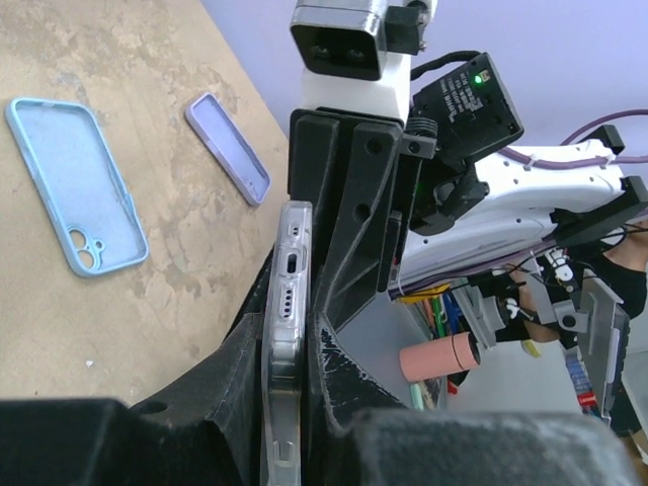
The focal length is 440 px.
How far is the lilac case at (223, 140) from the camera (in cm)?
57.5
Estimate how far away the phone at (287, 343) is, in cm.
11.0
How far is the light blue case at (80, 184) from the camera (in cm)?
36.7
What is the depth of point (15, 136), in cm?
32.9
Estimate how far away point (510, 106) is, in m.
0.258
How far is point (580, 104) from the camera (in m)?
0.658
